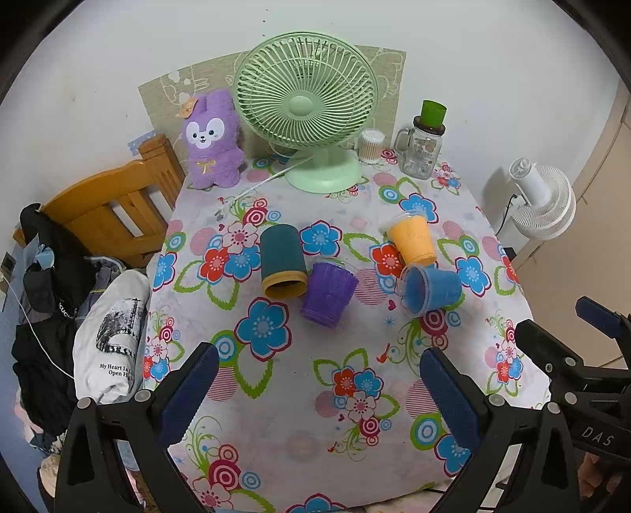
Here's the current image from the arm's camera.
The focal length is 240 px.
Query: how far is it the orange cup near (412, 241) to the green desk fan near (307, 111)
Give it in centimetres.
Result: about 25.4 centimetres
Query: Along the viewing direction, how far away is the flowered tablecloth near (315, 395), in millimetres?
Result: about 301 millimetres
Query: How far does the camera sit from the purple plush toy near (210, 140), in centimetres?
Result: about 41.4 centimetres
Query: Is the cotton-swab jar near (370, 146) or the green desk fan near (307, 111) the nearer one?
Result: the green desk fan
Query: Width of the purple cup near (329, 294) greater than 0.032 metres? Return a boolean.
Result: true
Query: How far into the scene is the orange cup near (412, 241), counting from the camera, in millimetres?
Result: about 359 millimetres
